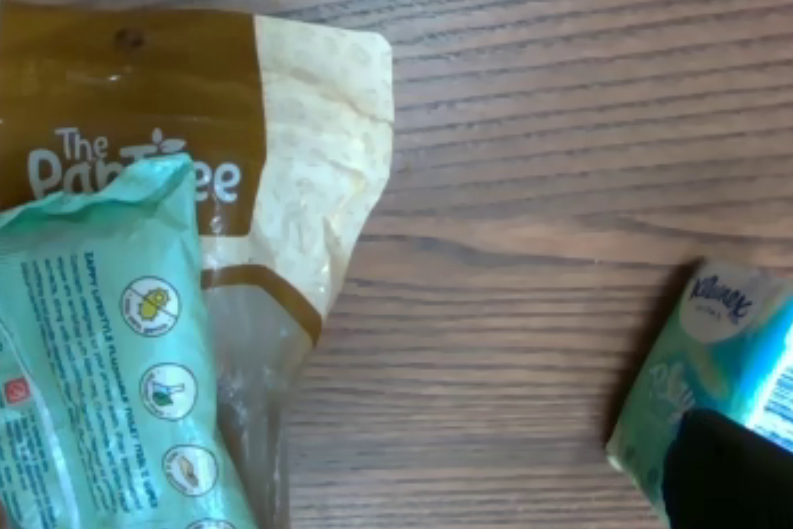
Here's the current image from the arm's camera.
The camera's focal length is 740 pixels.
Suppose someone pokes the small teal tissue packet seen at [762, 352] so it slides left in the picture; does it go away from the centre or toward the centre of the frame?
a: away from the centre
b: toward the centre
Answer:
b: toward the centre
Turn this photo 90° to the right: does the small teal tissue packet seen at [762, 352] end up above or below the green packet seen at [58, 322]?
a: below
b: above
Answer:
a: below
